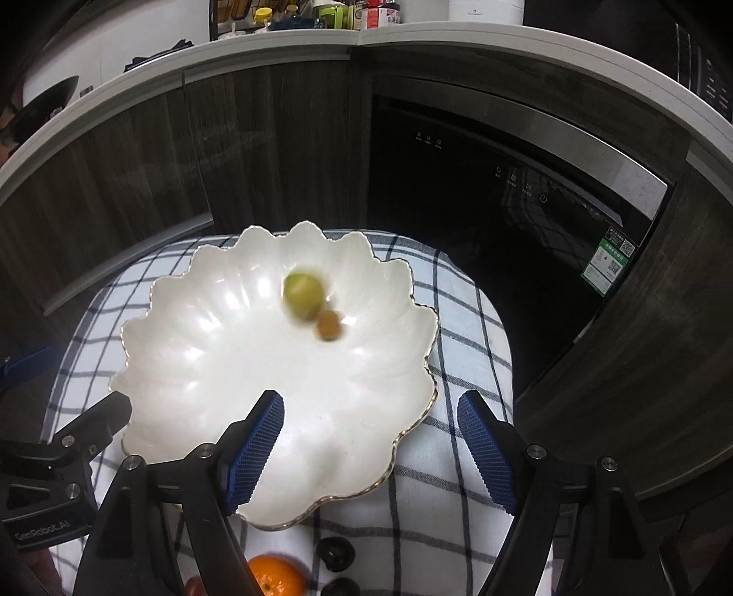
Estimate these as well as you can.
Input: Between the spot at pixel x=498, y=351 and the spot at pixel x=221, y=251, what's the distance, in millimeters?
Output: around 318 mm
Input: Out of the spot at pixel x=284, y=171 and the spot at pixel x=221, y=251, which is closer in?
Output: the spot at pixel x=221, y=251
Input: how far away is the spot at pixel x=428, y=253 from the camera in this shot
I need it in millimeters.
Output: around 365 mm
